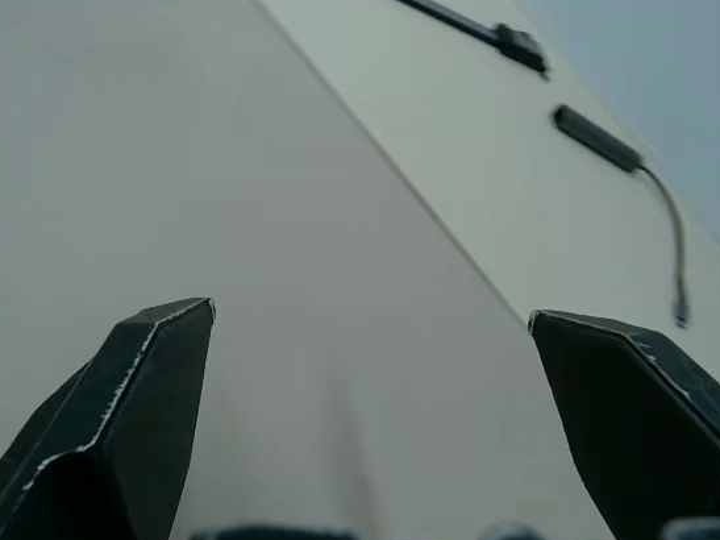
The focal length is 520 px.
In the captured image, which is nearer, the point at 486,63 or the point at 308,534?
the point at 308,534

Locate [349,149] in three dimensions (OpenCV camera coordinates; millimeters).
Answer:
(-6, -73, 318)

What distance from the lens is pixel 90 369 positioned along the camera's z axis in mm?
65

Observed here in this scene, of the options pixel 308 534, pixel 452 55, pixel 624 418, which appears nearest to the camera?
pixel 308 534

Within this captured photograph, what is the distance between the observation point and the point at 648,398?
69 millimetres

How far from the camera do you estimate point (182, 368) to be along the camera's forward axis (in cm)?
8.1

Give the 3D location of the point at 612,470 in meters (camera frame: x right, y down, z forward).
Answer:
(0.037, 0.030, 0.077)

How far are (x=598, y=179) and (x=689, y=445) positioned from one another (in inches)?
19.67

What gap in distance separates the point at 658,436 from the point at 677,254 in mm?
520

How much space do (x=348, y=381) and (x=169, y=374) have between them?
0.15m

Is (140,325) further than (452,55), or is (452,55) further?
(452,55)

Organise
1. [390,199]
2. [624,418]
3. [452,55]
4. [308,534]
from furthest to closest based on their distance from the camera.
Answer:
[452,55] > [390,199] > [624,418] > [308,534]

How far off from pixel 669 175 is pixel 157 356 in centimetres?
60.5

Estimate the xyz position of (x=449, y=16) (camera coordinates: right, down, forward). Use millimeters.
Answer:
(86, -243, 509)

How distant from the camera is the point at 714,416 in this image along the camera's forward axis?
0.06 m

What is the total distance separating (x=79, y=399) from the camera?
0.06 metres

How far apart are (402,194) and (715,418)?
0.27 meters

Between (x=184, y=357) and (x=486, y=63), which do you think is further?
(x=486, y=63)

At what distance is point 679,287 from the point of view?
468mm

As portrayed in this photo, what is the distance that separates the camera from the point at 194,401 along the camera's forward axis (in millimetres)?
88

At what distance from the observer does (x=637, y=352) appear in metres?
0.07

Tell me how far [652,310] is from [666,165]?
0.21 m

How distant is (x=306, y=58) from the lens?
1.138 ft
